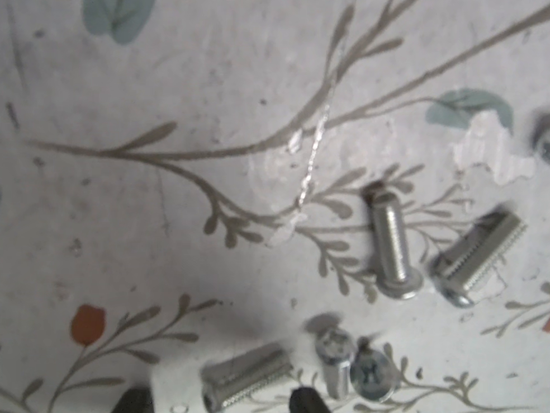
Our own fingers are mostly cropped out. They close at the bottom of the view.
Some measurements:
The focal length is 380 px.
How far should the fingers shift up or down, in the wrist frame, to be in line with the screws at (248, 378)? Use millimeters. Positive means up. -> 5
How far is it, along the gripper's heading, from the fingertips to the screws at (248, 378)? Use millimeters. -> 5
